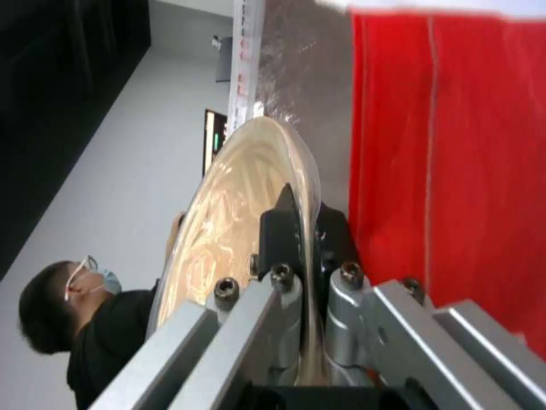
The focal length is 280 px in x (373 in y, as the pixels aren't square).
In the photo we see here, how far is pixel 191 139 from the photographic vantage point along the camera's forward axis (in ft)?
13.76

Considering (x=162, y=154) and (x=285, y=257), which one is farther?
(x=162, y=154)

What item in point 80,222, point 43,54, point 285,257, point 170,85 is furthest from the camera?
point 170,85

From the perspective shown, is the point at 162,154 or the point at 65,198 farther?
the point at 162,154

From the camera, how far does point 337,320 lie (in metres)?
0.10

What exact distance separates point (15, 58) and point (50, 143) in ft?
2.55

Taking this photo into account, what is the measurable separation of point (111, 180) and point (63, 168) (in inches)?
22.19

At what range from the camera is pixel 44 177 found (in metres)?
3.28

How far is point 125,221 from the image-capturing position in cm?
325.2

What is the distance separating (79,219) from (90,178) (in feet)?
1.67

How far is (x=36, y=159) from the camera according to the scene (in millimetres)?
3372

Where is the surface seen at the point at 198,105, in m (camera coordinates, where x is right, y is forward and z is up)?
(-1.191, 4.479, 1.230)

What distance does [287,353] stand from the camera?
0.322 feet

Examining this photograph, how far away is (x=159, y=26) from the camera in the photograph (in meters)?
4.90

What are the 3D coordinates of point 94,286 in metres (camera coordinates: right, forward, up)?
(-0.618, 0.953, -0.207)

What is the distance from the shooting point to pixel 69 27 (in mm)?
3779

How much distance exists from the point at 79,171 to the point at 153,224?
1.17m
